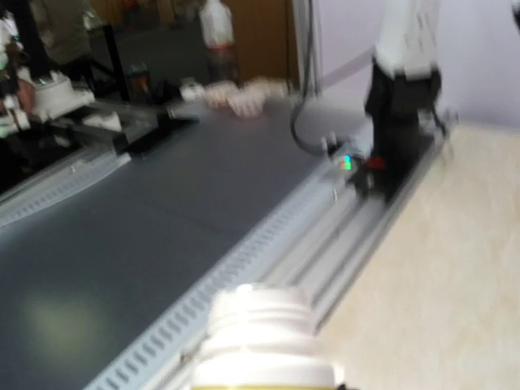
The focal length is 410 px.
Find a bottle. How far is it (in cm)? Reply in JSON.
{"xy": [215, 15], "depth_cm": 88.9}
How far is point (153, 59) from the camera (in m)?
4.407
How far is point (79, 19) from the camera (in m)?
2.351
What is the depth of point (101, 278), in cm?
44.0
